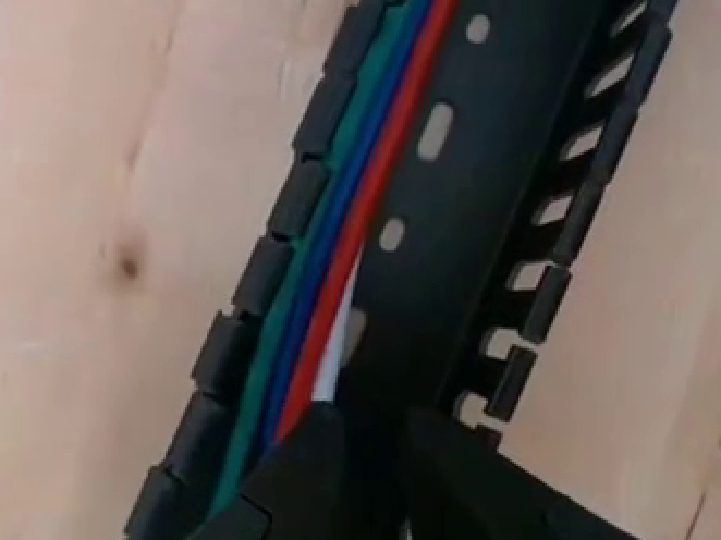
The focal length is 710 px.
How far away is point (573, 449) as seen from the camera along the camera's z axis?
0.162 meters

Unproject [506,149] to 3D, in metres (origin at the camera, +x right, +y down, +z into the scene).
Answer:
(0.030, -0.024, 0.148)

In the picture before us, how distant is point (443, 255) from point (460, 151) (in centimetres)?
2.1

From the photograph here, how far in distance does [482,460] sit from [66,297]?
0.108 m

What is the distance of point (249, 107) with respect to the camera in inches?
6.30

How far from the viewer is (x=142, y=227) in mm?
156

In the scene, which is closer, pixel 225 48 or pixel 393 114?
pixel 393 114

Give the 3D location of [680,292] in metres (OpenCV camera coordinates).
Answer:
(0.073, 0.006, 0.167)

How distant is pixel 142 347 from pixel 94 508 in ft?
0.124

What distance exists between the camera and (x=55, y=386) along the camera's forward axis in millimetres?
152

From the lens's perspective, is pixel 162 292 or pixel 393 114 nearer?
pixel 393 114

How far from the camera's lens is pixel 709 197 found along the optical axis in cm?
16.9

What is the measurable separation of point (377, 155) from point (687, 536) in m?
0.114

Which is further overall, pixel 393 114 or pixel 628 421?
pixel 628 421

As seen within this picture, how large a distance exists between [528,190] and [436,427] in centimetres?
7.0

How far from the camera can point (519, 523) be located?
2.66 inches

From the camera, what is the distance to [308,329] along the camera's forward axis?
0.403ft

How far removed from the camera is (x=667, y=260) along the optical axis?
167mm

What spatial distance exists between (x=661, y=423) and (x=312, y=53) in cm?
11.6

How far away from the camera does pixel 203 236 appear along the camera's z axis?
0.157 meters

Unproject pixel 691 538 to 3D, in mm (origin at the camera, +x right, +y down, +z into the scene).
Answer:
(76, 62, 163)
